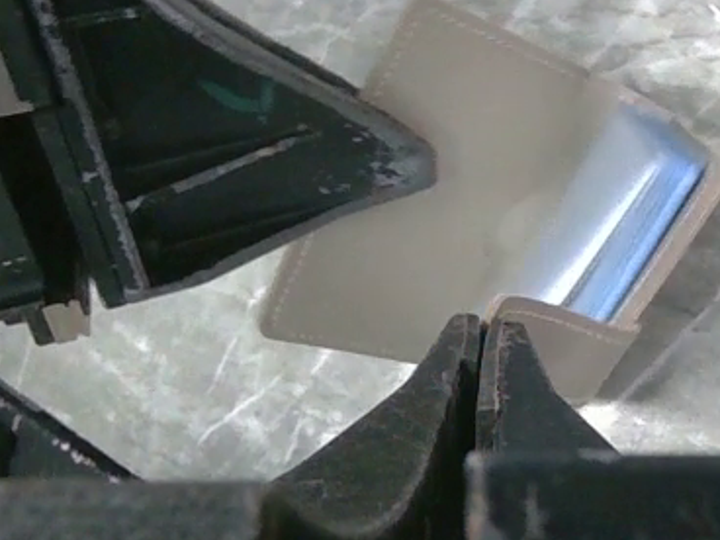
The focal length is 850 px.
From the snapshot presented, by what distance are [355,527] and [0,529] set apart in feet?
0.053

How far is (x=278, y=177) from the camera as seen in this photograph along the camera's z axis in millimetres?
211

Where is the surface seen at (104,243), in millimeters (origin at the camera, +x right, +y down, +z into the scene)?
(-52, -6, 191)

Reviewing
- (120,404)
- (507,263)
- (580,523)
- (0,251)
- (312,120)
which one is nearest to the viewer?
(580,523)

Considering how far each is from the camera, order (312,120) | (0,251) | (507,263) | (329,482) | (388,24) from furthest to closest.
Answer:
(388,24) → (507,263) → (312,120) → (0,251) → (329,482)

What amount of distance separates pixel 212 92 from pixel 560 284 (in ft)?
0.309

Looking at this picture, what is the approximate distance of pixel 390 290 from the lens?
0.799 ft

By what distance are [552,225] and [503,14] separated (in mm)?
83

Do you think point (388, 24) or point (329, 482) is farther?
point (388, 24)

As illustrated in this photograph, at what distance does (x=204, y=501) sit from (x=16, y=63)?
0.148 m

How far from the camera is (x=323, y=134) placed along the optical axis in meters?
0.209

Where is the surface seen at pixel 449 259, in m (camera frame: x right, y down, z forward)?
(0.025, -0.003, 0.237)

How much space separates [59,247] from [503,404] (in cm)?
11.8

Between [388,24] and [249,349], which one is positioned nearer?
[388,24]

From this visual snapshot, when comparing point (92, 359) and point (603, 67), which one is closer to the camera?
point (603, 67)

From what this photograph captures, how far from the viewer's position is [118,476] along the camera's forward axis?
1.257 feet

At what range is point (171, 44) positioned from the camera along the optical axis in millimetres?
187

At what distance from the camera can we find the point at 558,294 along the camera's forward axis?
0.687 feet

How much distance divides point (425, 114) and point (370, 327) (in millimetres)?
66

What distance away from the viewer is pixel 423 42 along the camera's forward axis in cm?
21.3

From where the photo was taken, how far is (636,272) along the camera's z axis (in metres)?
0.200

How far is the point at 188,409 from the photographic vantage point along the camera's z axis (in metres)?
0.357

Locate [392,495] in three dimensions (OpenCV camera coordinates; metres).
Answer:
(0.003, 0.020, 0.078)
